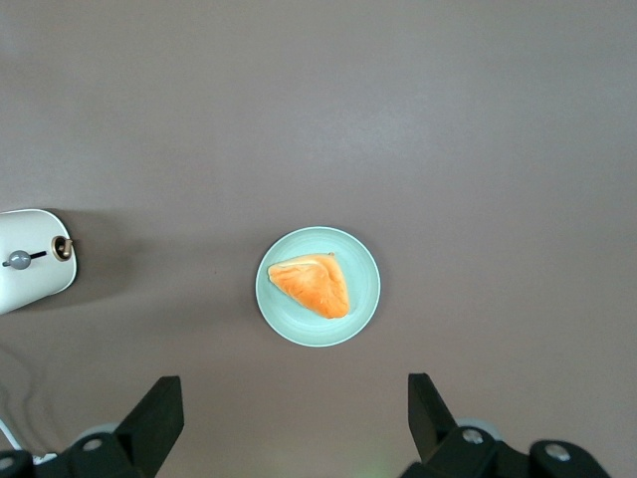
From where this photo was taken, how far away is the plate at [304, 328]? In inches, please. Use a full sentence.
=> The z-distance from the camera to the plate at [304, 328] is 25.1 inches.
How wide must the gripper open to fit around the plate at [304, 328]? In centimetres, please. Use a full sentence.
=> In reality, the plate at [304, 328] is 20.0 centimetres wide.
